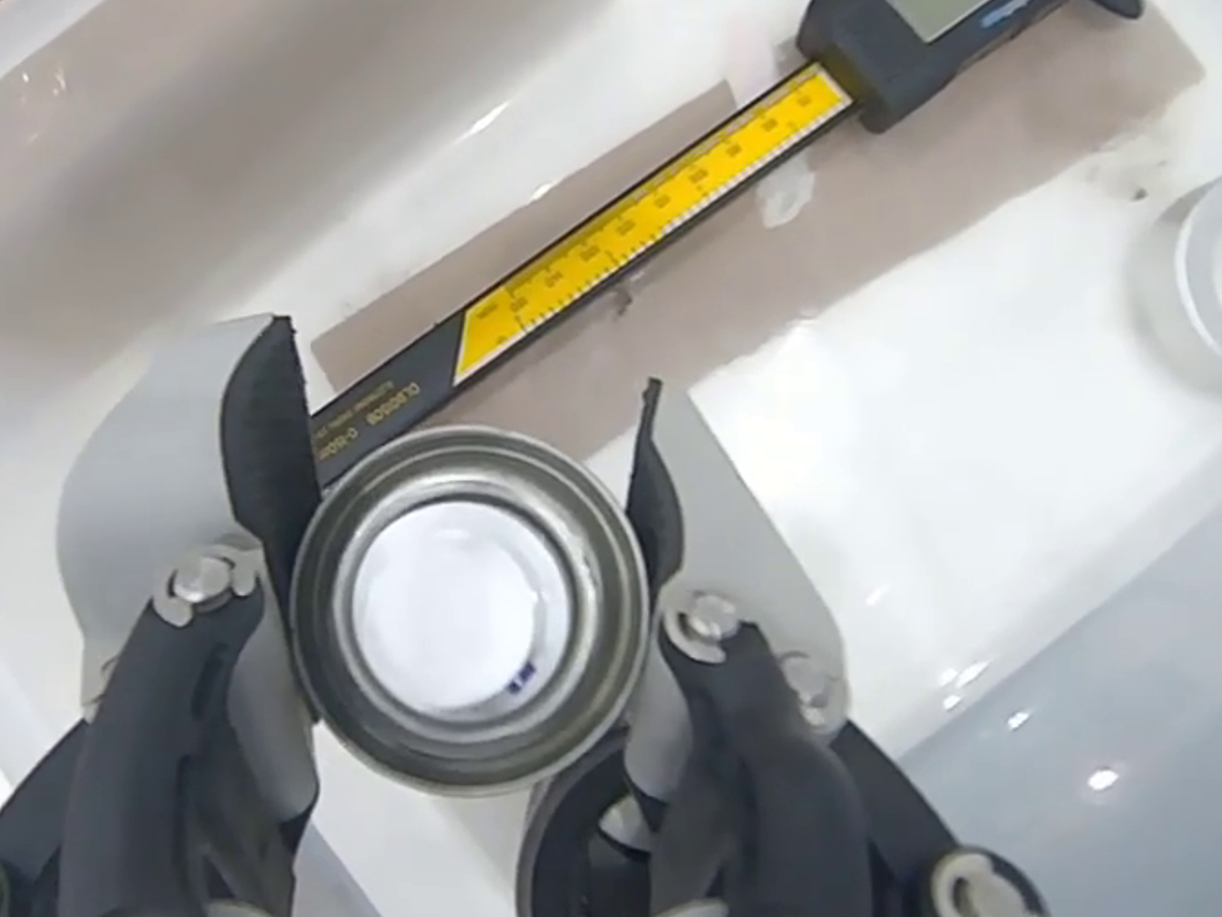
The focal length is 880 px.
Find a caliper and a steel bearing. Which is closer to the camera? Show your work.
Caliper: at (673, 183), depth ≈ 19.7 cm
Steel bearing: at (488, 744), depth ≈ 10.3 cm
Comparison: 10.3 < 19.7
Closer to the camera: steel bearing
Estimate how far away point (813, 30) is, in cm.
19.4
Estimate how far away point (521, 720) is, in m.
0.104
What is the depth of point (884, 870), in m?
0.076
